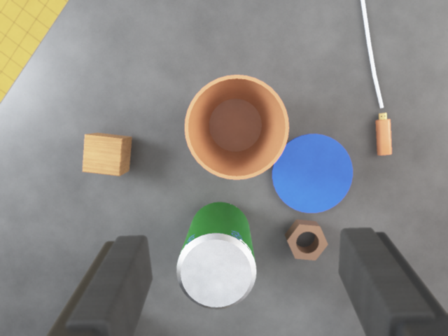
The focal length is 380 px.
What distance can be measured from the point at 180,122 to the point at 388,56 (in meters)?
0.231

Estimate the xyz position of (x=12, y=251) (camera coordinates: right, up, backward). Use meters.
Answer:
(-0.244, -0.096, -0.441)

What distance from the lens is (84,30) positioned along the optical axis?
406 mm

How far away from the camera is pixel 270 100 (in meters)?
0.345

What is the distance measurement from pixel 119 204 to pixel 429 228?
349 mm

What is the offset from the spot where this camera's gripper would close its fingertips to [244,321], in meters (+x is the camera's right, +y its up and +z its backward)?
(0.017, -0.154, -0.335)

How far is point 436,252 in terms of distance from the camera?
1.422 ft

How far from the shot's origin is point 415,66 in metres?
0.406

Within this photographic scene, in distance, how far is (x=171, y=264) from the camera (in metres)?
0.441

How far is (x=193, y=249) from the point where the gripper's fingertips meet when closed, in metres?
0.203

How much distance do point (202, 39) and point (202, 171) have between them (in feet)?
0.462

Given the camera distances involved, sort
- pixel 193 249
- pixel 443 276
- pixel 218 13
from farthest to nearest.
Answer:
pixel 443 276 → pixel 218 13 → pixel 193 249

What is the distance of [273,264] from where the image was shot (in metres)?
0.438

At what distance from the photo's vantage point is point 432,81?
40.8 cm

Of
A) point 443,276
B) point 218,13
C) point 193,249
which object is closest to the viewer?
point 193,249

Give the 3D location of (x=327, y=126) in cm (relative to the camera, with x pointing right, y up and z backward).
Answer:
(11.2, 4.4, -41.6)

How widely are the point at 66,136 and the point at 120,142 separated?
80 millimetres

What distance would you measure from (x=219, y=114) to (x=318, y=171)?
12.5cm

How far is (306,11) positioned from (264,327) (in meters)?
0.356

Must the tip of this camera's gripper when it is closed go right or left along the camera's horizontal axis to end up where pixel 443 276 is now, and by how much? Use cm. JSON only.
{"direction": "right", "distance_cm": 24.5}

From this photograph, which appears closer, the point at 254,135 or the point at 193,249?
the point at 193,249

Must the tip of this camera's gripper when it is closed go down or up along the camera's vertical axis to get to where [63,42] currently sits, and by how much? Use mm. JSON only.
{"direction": "up", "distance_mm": 160}

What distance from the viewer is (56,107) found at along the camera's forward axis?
41.8cm

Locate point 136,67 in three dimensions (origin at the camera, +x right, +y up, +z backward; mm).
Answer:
(-94, 108, -411)

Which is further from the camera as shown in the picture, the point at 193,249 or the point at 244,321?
the point at 244,321

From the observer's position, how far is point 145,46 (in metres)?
0.407

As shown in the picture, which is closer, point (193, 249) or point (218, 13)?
point (193, 249)
